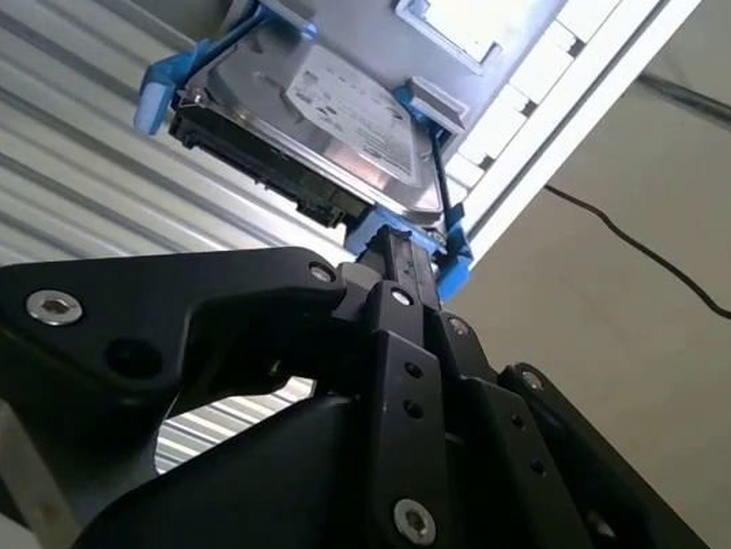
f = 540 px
the disk at (340, 126) distance from lens = 20.4 centimetres
the spot at (266, 364) distance from lens = 10.8 centimetres
the spot at (398, 22) distance from lens = 28.3 centimetres
